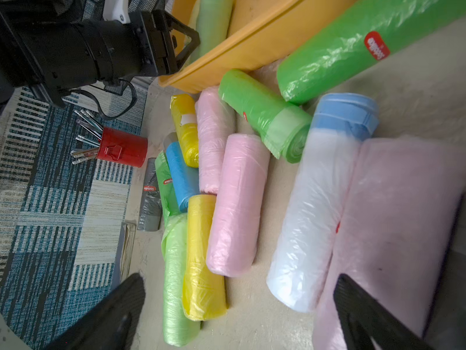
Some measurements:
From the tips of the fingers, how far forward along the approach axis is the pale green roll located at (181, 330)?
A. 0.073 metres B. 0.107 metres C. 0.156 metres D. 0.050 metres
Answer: A
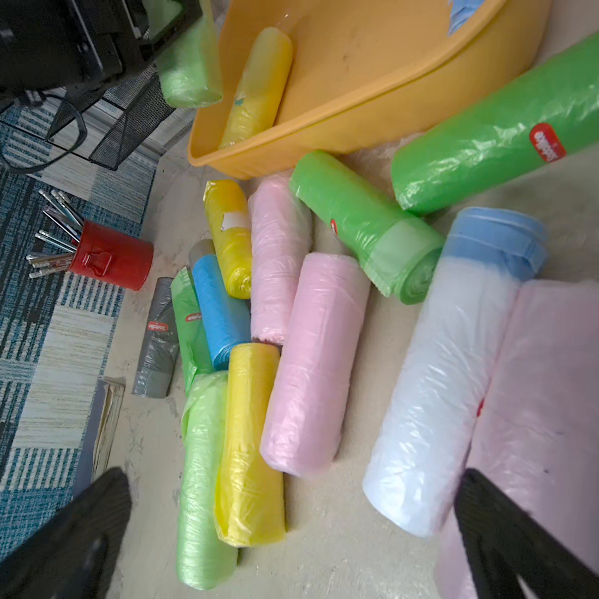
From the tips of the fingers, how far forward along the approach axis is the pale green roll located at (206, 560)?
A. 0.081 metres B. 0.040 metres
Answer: A
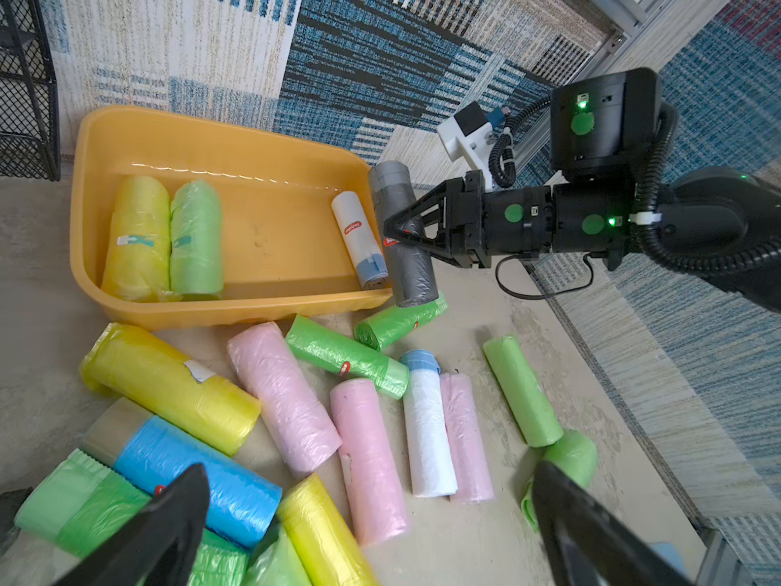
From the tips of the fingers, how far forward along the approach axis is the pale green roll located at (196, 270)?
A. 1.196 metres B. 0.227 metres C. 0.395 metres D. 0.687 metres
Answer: B
